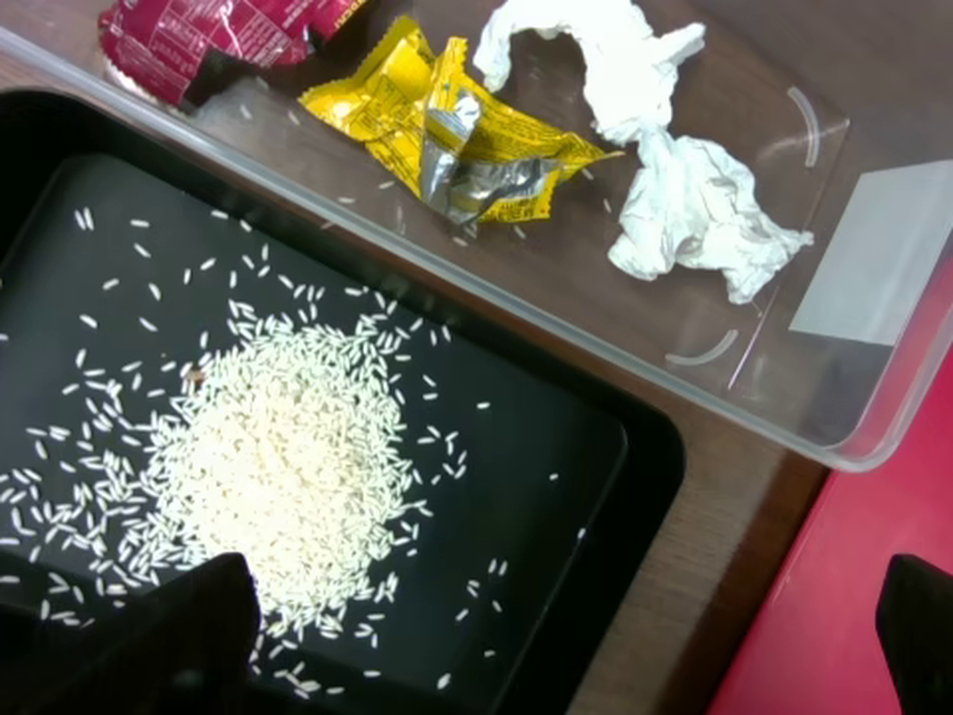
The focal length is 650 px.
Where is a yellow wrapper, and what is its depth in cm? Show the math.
Location: (477, 157)
Edges: (365, 58), (548, 205)
Size in the image = sqrt((548 - 365)**2 + (205 - 58)**2) = 235 px
Actual size ~ 8.9 cm
Distance = focal length * actual size / size in the image = 650 * 8.9 / 235 = 24.6 cm
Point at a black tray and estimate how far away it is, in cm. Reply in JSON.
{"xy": [44, 159], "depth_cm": 22.2}
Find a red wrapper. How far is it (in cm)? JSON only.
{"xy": [159, 32], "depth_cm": 21.4}
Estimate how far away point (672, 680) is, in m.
0.319
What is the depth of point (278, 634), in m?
0.262
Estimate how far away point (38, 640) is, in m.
0.239
